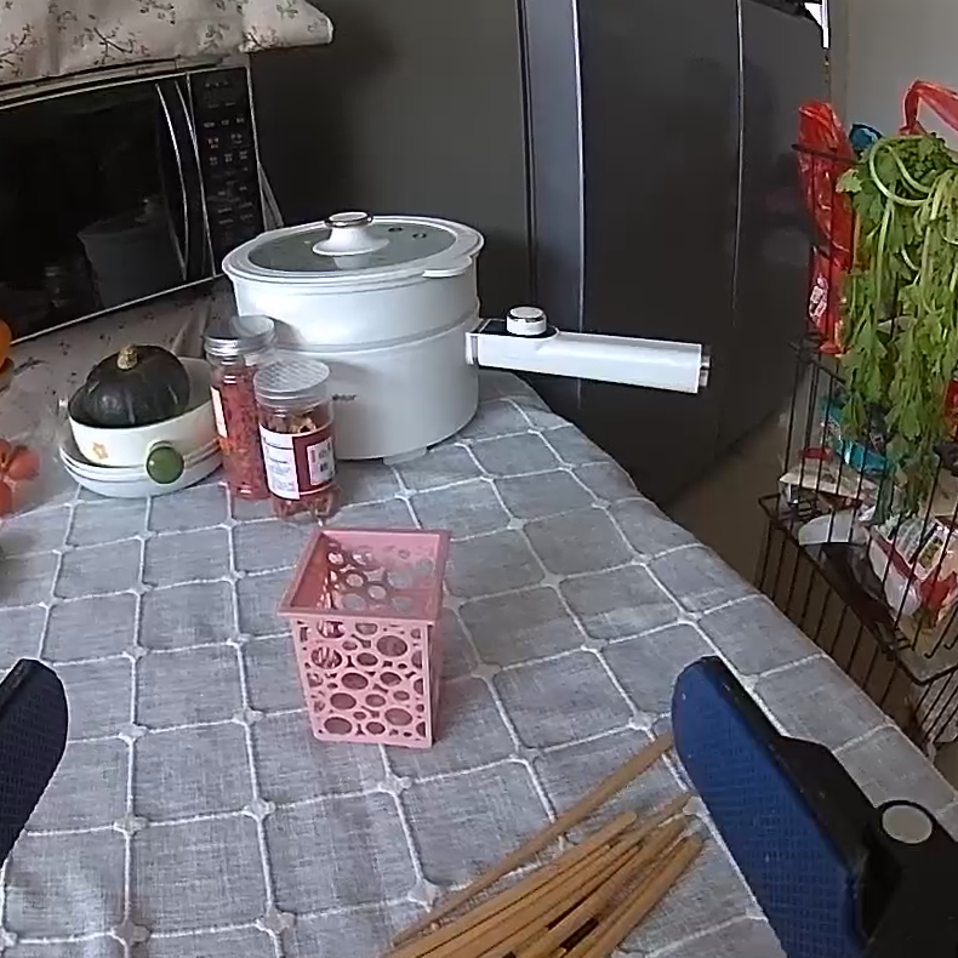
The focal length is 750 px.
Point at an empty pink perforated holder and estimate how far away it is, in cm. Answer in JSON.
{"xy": [369, 640], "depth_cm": 36.2}
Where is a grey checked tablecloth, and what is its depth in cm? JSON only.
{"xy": [181, 713], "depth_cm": 42.9}
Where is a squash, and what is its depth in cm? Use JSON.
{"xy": [133, 385], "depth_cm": 63.5}
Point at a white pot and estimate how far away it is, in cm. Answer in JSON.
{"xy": [363, 325], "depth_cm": 59.2}
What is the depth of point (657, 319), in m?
0.877
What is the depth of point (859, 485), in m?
0.567
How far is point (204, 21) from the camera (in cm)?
67.5
